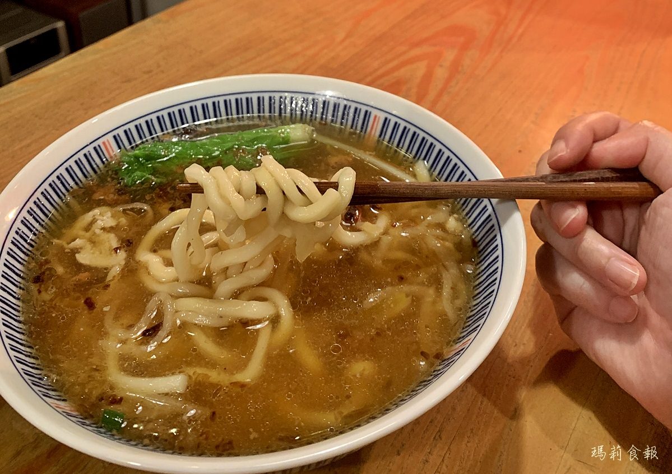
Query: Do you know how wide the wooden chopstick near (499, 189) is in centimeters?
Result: 0.8
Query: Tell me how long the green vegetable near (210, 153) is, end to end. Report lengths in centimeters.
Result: 9.6
